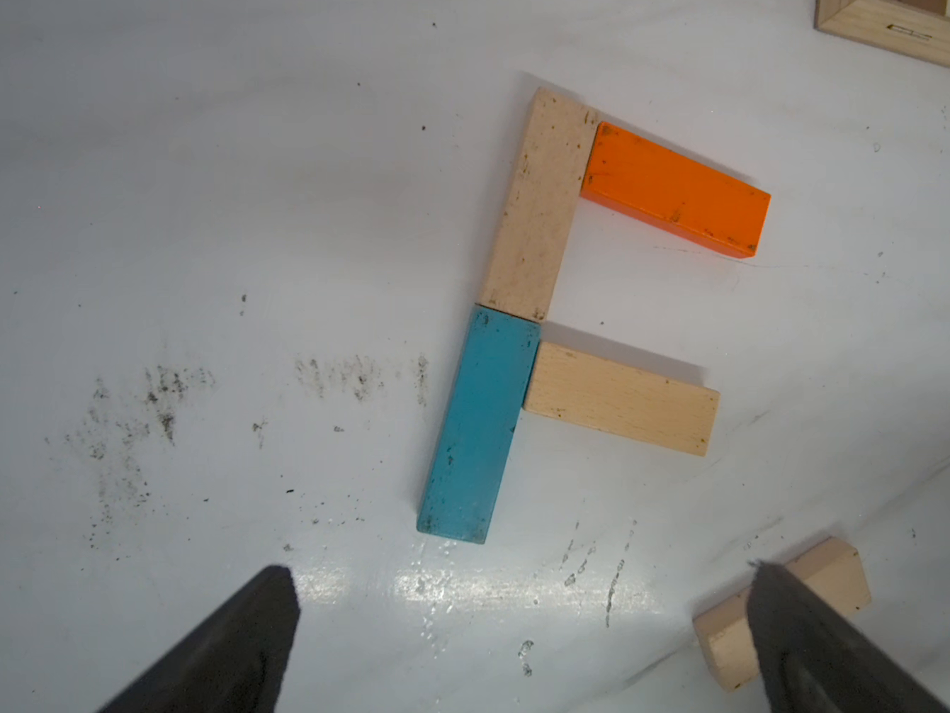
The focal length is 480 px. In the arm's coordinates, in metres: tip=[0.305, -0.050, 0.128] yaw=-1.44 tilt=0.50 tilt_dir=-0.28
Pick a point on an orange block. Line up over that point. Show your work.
Orange block: pixel (642, 181)
Where the gripper would land: (472, 453)
Error right in the image ≈ 0.075 m
Error up in the image ≈ 0.108 m
Image right, in the arm's axes = (cos(yaw), sin(yaw)) = (cos(-1.44), sin(-1.44)) = (0.130, -0.991)
Image up, in the arm's axes = (-sin(yaw), cos(yaw)) = (0.991, 0.130)
Move = error right × image right + error up × image up = 0.075 × (0.130, -0.991) + 0.108 × (0.991, 0.130) = (0.117, -0.060) m
Target = tip + move = (0.305, -0.050) + (0.117, -0.060) = (0.422, -0.110) m
Distance to move = √(0.117² + (-0.060)²) = 0.131 m
Lined up already (within 0.02 m)? 0.131 ≥ 0.02, so no
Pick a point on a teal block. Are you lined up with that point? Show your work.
Teal block: pixel (500, 340)
Where the gripper would land: (472, 453)
Error right in the image ≈ 0.012 m
Error up in the image ≈ 0.044 m
Image right, in the arm's axes = (cos(yaw), sin(yaw)) = (cos(-1.44), sin(-1.44)) = (0.130, -0.991)
Image up, in the arm's axes = (-sin(yaw), cos(yaw)) = (0.991, 0.130)
Move = error right × image right + error up × image up = 0.012 × (0.130, -0.991) + 0.044 × (0.991, 0.130) = (0.045, -0.006) m
Target = tip + move = (0.305, -0.050) + (0.045, -0.006) = (0.350, -0.056) m
Distance to move = √(0.045² + (-0.006)²) = 0.045 m
Lined up (within 0.02 m)? 0.045 ≥ 0.02, so no
